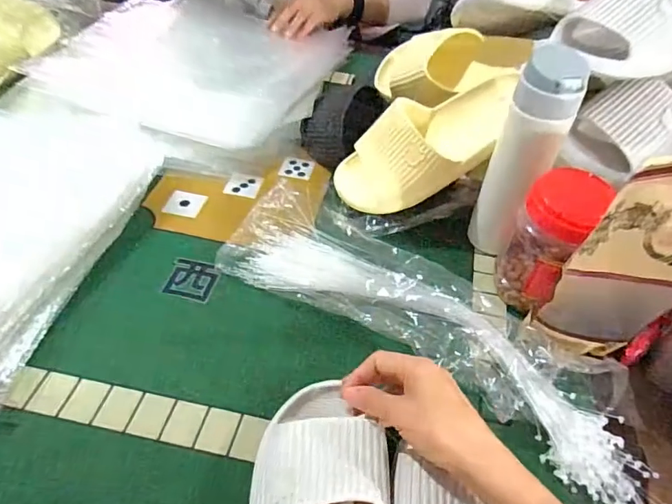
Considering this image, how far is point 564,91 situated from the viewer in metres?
0.434

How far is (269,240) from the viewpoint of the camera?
21.81 inches

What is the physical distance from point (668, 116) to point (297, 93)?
51.1 centimetres

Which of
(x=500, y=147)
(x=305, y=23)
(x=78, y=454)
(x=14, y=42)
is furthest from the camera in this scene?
(x=305, y=23)

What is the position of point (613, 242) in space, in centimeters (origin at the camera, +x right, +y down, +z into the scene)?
(21.8, -0.7, 36.8)

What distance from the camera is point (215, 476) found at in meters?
0.389

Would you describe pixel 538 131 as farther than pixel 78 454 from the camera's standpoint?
Yes

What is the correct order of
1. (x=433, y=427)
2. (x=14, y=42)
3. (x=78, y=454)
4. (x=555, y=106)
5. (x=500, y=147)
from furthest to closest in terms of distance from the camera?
(x=14, y=42) > (x=500, y=147) > (x=555, y=106) > (x=78, y=454) > (x=433, y=427)

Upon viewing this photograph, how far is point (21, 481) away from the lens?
1.246 ft

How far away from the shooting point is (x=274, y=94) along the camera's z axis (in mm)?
742

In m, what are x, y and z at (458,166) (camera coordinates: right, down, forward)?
(0.140, -0.096, 0.543)

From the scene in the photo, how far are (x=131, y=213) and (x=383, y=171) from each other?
0.294m

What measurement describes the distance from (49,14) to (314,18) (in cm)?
45.4

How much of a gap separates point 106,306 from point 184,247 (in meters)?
0.109

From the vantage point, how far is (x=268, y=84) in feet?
2.433

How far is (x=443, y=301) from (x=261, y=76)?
464 mm

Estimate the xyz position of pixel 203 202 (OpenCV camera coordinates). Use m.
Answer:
(-0.170, -0.062, 0.632)

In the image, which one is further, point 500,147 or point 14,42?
point 14,42

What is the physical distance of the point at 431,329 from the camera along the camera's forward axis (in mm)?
474

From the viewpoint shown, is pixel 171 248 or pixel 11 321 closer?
pixel 11 321

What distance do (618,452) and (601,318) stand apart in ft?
0.393

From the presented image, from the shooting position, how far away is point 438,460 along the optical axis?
0.311m

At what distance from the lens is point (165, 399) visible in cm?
43.6
